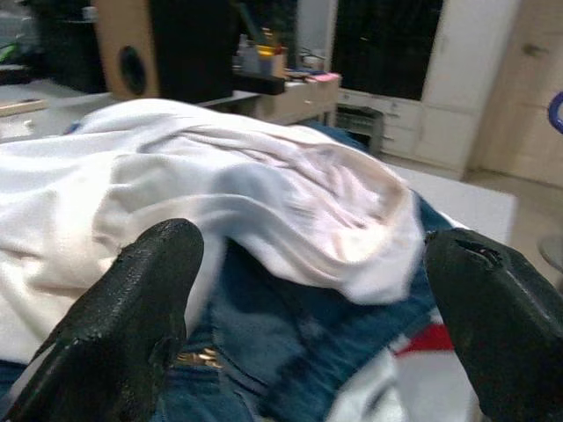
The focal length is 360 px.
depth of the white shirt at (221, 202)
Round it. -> 18 cm
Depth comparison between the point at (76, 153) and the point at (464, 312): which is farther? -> The point at (76, 153)
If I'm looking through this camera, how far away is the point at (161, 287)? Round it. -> 7 cm
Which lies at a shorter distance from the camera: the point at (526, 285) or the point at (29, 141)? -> The point at (526, 285)
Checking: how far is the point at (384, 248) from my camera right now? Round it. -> 23 cm
